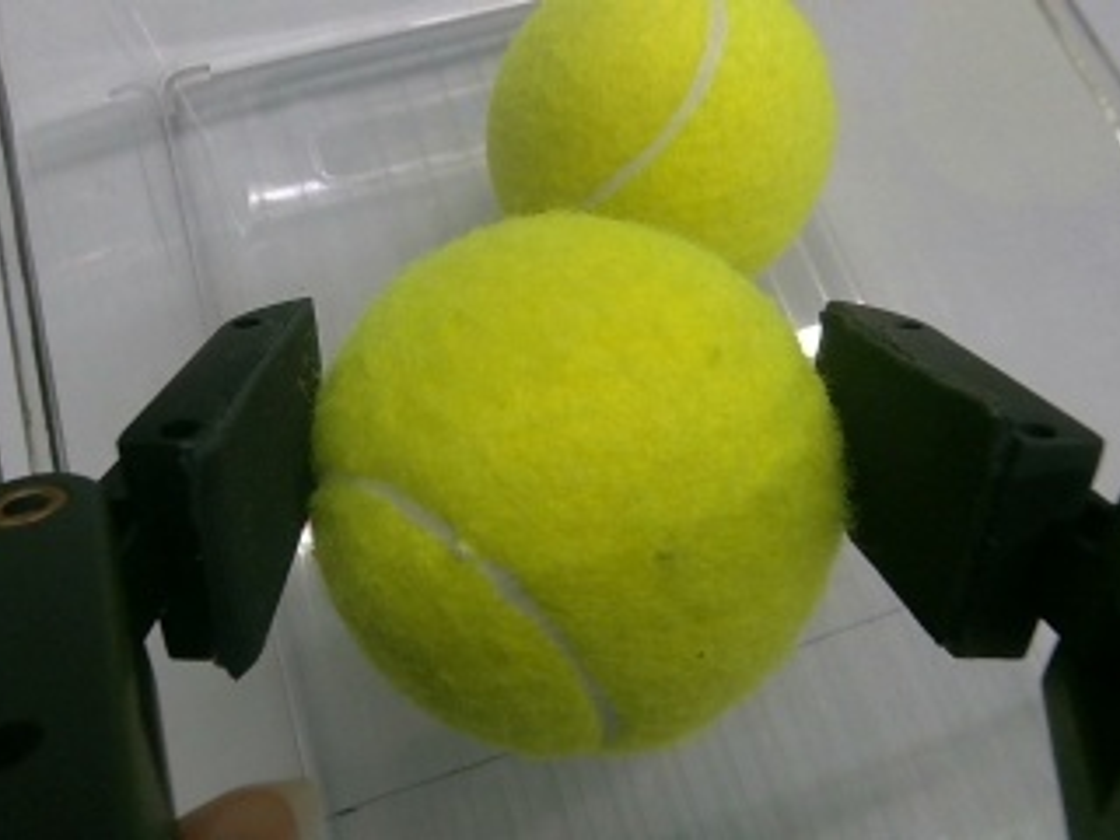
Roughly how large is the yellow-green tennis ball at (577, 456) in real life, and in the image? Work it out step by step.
Physical span ~ 6.7 cm
Opposite edges: (577, 215), (577, 750)
Span in the image = 750 - 215 = 535 px
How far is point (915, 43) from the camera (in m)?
0.21
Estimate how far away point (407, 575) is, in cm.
8.8
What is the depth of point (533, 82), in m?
0.14
